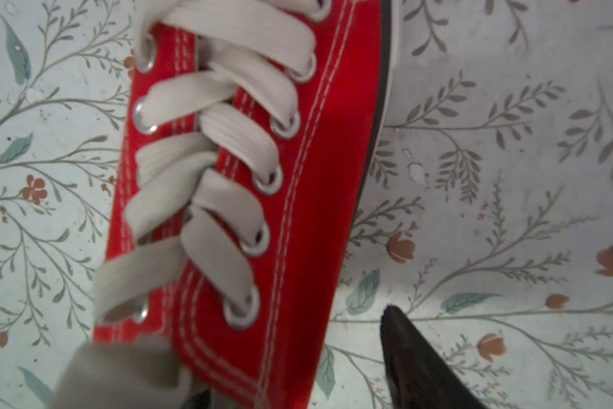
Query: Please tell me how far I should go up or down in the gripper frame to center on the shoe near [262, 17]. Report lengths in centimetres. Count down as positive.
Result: -8.7
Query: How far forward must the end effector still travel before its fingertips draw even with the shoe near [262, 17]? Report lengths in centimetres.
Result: 2.1
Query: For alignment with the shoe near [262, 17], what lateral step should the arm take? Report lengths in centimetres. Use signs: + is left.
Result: 1.1
